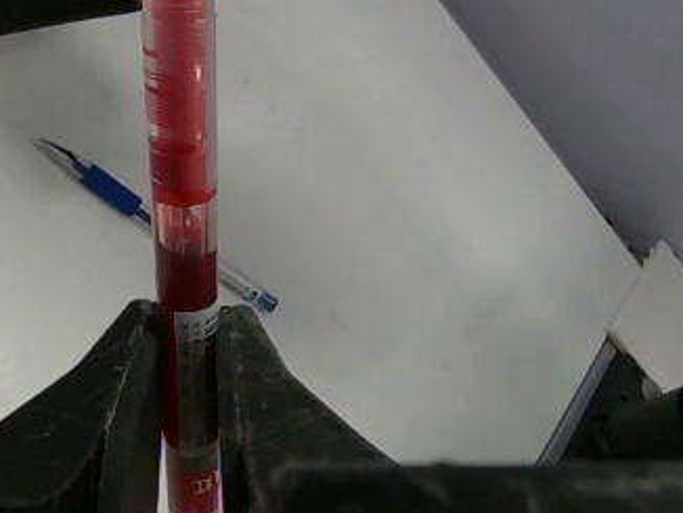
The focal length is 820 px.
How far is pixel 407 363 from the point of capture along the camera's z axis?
46.1 cm

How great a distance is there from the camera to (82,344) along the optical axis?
0.32 metres

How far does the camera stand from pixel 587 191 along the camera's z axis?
0.79 metres

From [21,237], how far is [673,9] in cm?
58.2

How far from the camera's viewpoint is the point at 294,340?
0.41 metres

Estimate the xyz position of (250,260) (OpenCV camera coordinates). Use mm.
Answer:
(-47, 2, 414)

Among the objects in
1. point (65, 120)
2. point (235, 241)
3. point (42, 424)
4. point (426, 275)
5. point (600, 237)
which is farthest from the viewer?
point (600, 237)

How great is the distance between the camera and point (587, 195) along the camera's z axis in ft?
2.42

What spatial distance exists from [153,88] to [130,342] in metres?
0.04

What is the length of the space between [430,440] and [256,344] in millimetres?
339

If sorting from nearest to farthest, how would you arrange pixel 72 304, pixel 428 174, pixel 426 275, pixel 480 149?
1. pixel 72 304
2. pixel 426 275
3. pixel 428 174
4. pixel 480 149

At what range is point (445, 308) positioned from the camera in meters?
0.51

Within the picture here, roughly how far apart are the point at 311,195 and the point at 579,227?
306 mm

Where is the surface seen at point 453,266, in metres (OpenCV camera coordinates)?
(0.070, 0.006, 0.539)

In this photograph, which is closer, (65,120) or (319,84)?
(65,120)

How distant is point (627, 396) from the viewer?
1.942ft

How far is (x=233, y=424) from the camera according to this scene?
9.0 centimetres

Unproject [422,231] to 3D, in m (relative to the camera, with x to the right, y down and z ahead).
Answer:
(0.050, -0.016, 0.535)

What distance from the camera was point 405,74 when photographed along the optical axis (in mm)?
622

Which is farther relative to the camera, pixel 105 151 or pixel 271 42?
pixel 271 42

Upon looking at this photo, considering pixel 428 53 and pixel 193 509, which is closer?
pixel 193 509

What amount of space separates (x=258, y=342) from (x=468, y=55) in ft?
2.08
